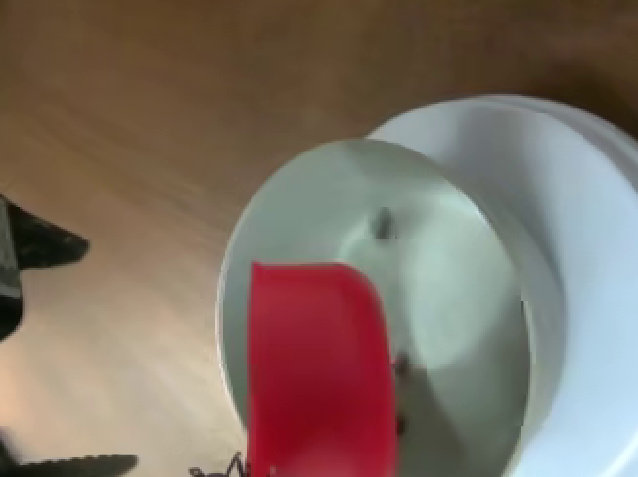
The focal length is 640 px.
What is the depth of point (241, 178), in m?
0.352
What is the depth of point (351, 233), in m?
0.237
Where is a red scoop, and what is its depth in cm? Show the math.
Pixel: (319, 358)
Endpoints: (249, 391), (394, 391)
Size in the image = 394 − 249 = 145 px
Physical size ≈ 3.0 cm
Distance from the camera = focal length × physical size ÷ size in the image = 640 × 3.0 ÷ 145 = 13.2 cm
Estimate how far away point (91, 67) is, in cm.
47.1
